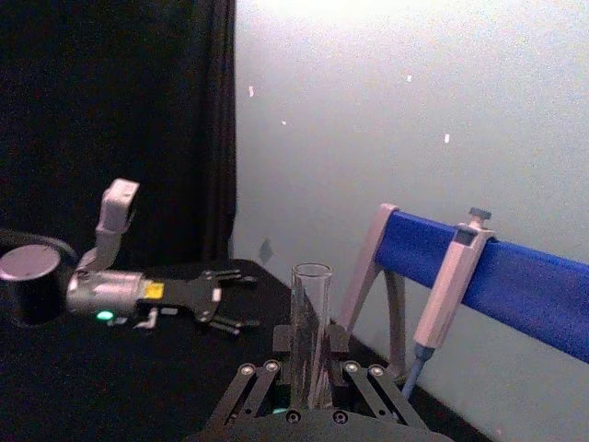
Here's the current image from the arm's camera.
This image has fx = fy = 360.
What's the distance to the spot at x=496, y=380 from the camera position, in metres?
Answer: 0.444m.
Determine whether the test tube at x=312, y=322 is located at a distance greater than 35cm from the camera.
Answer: No.
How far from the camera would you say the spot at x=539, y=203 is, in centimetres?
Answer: 39.7cm.
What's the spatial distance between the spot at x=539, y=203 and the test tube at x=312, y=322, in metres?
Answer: 0.373m.
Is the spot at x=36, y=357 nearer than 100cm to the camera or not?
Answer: Yes.
